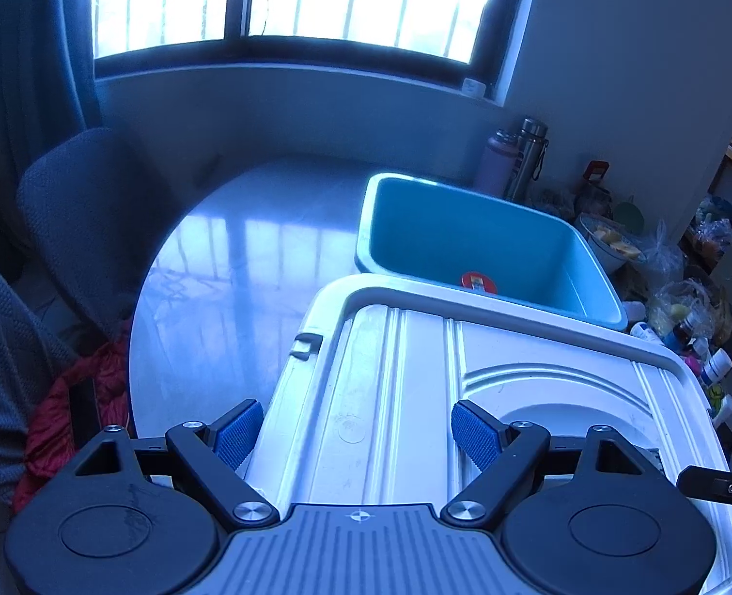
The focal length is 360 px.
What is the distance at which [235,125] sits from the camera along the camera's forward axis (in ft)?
2.878

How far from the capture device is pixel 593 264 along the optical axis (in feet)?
1.369

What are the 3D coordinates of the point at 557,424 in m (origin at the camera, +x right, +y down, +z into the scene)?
(0.103, 0.066, 0.167)

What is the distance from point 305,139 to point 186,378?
732mm

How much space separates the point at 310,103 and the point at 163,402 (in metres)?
0.789

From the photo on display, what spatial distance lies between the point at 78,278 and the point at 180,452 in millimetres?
857

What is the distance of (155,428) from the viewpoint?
34.3cm

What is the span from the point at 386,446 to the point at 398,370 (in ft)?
0.152

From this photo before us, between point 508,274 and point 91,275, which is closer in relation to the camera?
point 508,274

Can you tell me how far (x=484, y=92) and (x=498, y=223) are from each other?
55.3 centimetres

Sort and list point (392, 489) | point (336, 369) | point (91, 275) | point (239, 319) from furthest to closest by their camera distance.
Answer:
1. point (91, 275)
2. point (239, 319)
3. point (336, 369)
4. point (392, 489)

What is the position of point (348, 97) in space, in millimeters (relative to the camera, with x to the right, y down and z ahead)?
(-44, -512, 829)

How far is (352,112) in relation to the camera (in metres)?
0.855

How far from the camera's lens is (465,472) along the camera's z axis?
0.420 feet

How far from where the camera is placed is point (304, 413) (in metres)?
0.142

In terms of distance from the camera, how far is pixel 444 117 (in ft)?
2.782

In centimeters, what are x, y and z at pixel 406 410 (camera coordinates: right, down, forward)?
(1.8, 4.9, 15.4)

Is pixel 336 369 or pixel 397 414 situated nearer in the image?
pixel 397 414

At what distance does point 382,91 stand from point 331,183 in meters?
0.284

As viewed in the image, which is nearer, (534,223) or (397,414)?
(397,414)

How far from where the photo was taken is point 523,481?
0.230 feet

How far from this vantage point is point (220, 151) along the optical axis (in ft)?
3.042

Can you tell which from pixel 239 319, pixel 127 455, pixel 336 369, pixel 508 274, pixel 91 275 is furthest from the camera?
pixel 91 275
